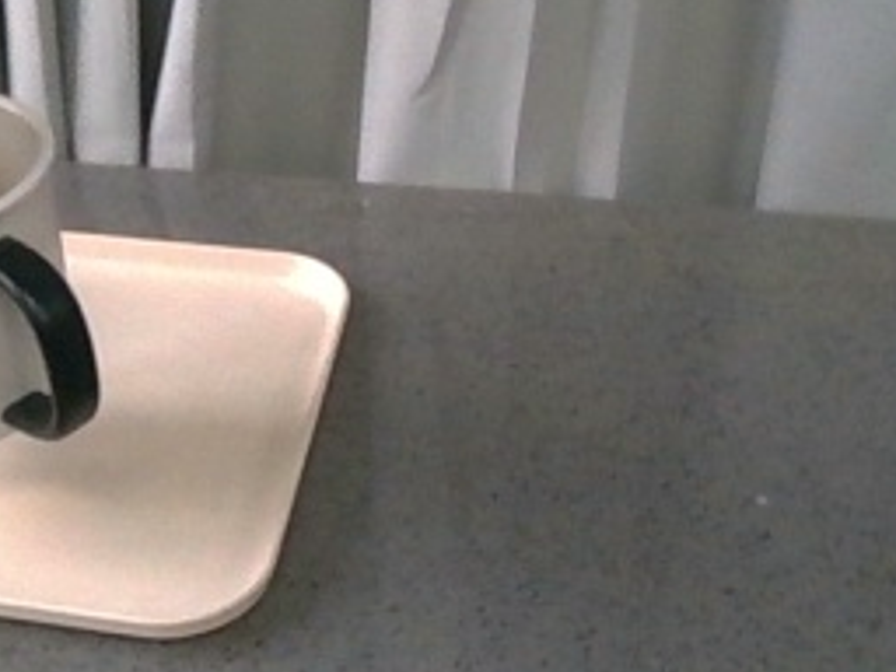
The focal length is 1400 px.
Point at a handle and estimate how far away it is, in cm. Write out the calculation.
Position in the image: (5, 260)
Edge pixels: (16, 239), (60, 437)
Size in pixels = √((60 − 16)² + (437 − 239)²) = 203 px
Physical size ≈ 6.4 cm
Depth = focal length × physical size ÷ size in pixels = 1400 × 6.4 ÷ 203 = 44.1 cm
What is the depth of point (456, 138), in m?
0.665
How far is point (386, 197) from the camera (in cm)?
68.0
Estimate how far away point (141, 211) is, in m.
0.667
